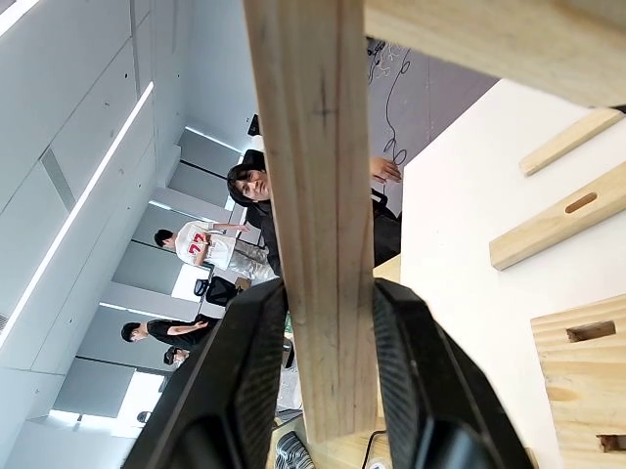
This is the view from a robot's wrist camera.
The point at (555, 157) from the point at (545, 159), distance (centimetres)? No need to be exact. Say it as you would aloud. one centimetre
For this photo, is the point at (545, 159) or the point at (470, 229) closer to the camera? the point at (545, 159)
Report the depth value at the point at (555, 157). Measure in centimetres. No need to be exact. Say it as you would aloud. thirty-five centimetres
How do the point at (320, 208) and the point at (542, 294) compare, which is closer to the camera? the point at (320, 208)
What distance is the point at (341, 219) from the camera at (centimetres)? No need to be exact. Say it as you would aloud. eight centimetres
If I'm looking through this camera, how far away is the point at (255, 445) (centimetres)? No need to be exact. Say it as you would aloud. seven centimetres
